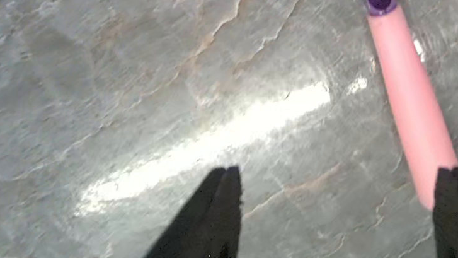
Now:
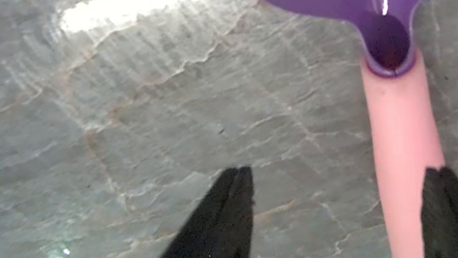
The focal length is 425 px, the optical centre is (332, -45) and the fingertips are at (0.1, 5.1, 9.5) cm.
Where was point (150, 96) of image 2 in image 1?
[243, 71]
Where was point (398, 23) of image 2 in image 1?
out of view
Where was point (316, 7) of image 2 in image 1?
out of view
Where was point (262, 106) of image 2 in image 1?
[311, 72]
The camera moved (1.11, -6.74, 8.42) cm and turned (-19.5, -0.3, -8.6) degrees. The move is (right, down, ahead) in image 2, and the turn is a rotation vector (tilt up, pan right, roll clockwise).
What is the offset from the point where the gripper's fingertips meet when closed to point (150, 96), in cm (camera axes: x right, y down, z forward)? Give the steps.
Match in image 1: (243, 71)
Lens distortion: small
With the camera's turn undone = (243, 71) rotated by (19.5, 0.3, 8.6) degrees = (243, -90)
Disparity in y = -90 - 96 = -186 px
Pixels from centre = -90 - (-45) = -45 px
Depth = (focal length · move down - pixels from centre · move ahead) / disparity = (425 · (-6.74) - (-45) · 8.42) / (-186) = (-2864.5 - (-378.9)) / (-186) = -2485.6 / (-186) = 13.4 cm
Right of the camera ≈ -5.7 cm
Down from the camera ≈ 4.1 cm
From the fingertips = (right, down, depth) - fingertips = (-5.7, 4.1, 13.4) - (0.1, 5.1, 9.5) = (-5.8, -1.0, 3.9) cm
Between the fingers? no
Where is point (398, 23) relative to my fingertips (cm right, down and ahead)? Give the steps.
Match in image 1: out of view, so can't triangulate
Depth by eye ≈ 11.0 cm
Right of the camera ≈ 1.7 cm
Down from the camera ≈ 1.6 cm
From the fingertips = (right, down, depth) - fingertips = (1.7, 1.6, 11.0) - (0.1, 5.1, 9.5) = (1.6, -3.5, 1.5) cm
Between the fingers? no
